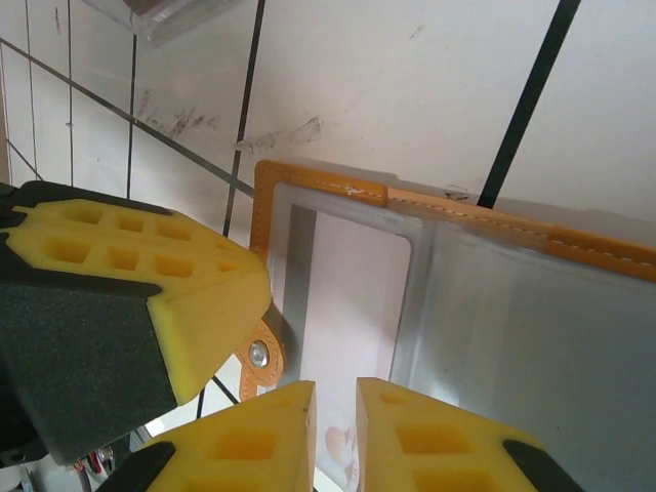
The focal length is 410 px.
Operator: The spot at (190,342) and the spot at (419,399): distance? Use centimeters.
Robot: approx. 5.6 cm
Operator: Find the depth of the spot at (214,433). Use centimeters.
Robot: approx. 6.7 cm
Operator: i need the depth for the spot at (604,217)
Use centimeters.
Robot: approx. 8.1 cm
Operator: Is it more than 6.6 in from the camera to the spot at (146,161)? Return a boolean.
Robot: true
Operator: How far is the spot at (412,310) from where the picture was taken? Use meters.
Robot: approx. 0.103 m
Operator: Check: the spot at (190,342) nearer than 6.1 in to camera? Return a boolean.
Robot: true
